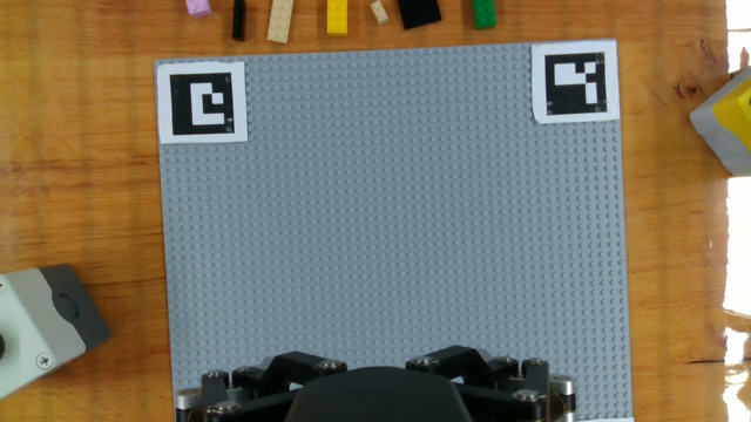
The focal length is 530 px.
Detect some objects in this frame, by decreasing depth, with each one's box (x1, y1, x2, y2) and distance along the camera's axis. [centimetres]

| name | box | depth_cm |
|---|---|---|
| black and white marker | [532, 40, 620, 123] | 44.2 |
| gray lego baseplate | [160, 43, 632, 418] | 44.1 |
| black and white marker | [157, 62, 248, 144] | 43.9 |
| white and gray box | [0, 265, 111, 399] | 36.5 |

